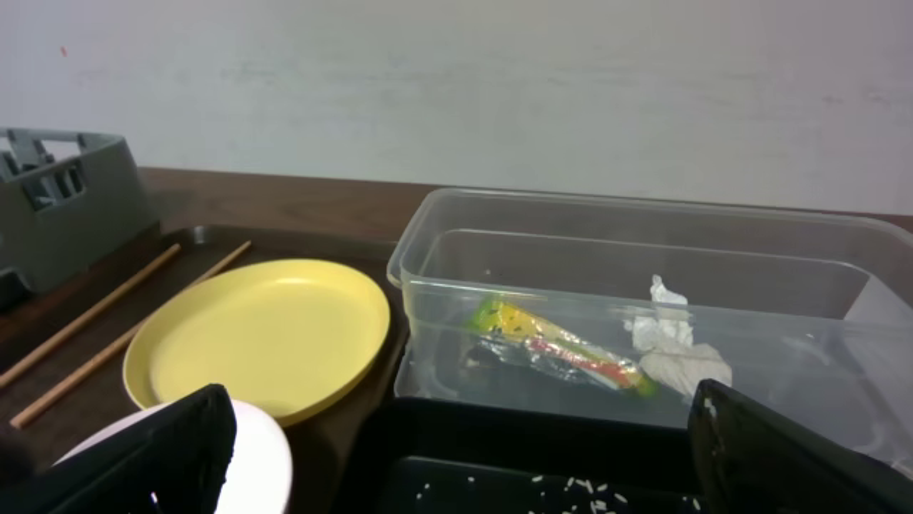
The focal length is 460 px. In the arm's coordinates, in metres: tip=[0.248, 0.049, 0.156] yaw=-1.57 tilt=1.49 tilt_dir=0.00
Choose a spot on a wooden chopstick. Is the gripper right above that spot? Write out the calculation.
Wooden chopstick: at (59, 391)
Where the gripper would land: below the picture
Gap right in the picture ≈ -0.273 m
Gap up in the picture ≈ 0.160 m
Picture right, in the arm's axes = (cos(yaw), sin(yaw)) = (cos(-1.57), sin(-1.57)) = (0.001, -1.000)
Picture up, in the arm's axes = (-sin(yaw), cos(yaw)) = (1.000, 0.001)
Move = gap right × picture right + gap up × picture up = -0.273 × (0.001, -1.000) + 0.160 × (1.000, 0.001) = (0.160, 0.273) m
Target = tip + move = (0.248, 0.049) + (0.160, 0.273) = (0.408, 0.322) m
Distance to move = √(0.160² + 0.273²) = 0.316 m
Lined up (within 0.02 m)? 0.316 ≥ 0.02, so no
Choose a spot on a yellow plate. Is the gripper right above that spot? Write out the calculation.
Yellow plate: at (274, 333)
Where the gripper would land: below the picture
Gap right in the picture ≈ -0.145 m
Gap up in the picture ≈ 0.220 m
Picture right, in the arm's axes = (cos(yaw), sin(yaw)) = (cos(-1.57), sin(-1.57)) = (0.001, -1.000)
Picture up, in the arm's axes = (-sin(yaw), cos(yaw)) = (1.000, 0.001)
Move = gap right × picture right + gap up × picture up = -0.145 × (0.001, -1.000) + 0.220 × (1.000, 0.001) = (0.220, 0.145) m
Target = tip + move = (0.248, 0.049) + (0.220, 0.145) = (0.468, 0.194) m
Distance to move = √(0.220² + 0.145²) = 0.263 m
Lined up (within 0.02 m)? 0.263 ≥ 0.02, so no
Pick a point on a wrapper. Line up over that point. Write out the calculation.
Wrapper: at (528, 341)
Where the gripper would land: below the picture
Gap right in the picture ≈ 0.042 m
Gap up in the picture ≈ 0.155 m
Picture right, in the arm's axes = (cos(yaw), sin(yaw)) = (cos(-1.57), sin(-1.57)) = (0.001, -1.000)
Picture up, in the arm's axes = (-sin(yaw), cos(yaw)) = (1.000, 0.001)
Move = gap right × picture right + gap up × picture up = 0.042 × (0.001, -1.000) + 0.155 × (1.000, 0.001) = (0.155, -0.042) m
Target = tip + move = (0.248, 0.049) + (0.155, -0.042) = (0.403, 0.007) m
Distance to move = √(0.155² + (-0.042)²) = 0.161 m
Lined up already (within 0.02 m)? 0.161 ≥ 0.02, so no
